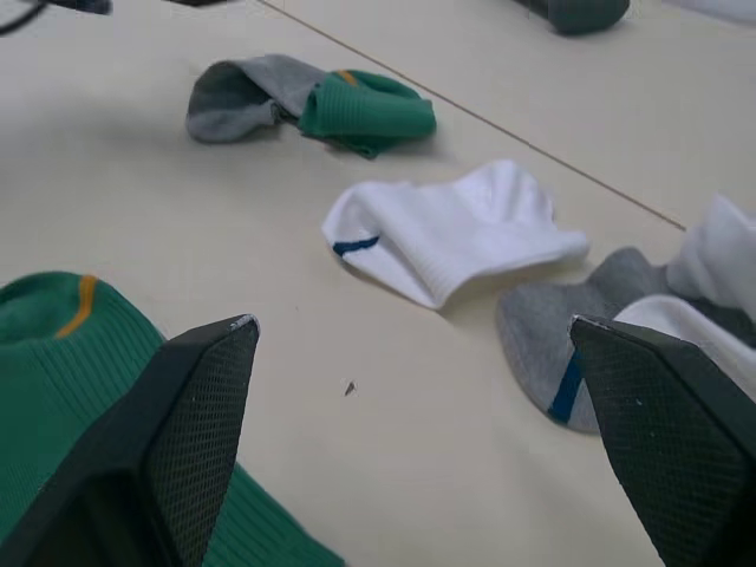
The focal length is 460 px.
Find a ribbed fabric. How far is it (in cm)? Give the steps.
Location: (363, 111)
Edges: (310, 93), (426, 135)
Size in the image = sqrt((426 - 310)^2 + (135 - 93)^2) = 123 px
Real size ≈ 8.6 cm
Depth = focal length * real size / size in the image = 460 * 8.6 / 123 = 32.2 cm
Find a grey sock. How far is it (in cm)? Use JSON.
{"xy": [240, 97], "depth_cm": 35.5}
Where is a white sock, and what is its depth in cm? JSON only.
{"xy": [427, 239], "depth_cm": 25.5}
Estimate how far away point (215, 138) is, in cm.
33.3
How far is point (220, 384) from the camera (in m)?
0.080
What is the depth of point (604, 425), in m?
0.091
